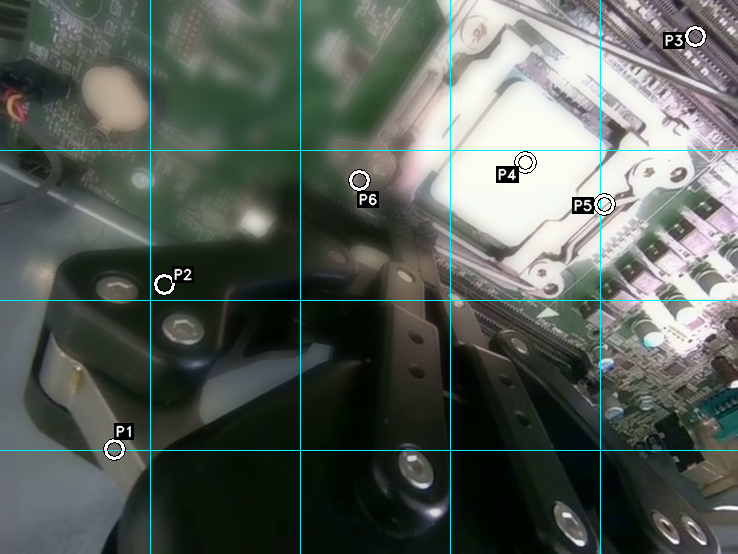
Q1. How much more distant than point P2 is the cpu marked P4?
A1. 0.060 metres.

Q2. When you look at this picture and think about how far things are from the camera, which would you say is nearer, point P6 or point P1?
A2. Point P1.

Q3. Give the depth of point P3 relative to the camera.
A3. 0.123 metres.

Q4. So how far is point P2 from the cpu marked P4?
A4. 0.109 metres.

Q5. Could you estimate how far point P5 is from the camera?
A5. 0.149 metres.

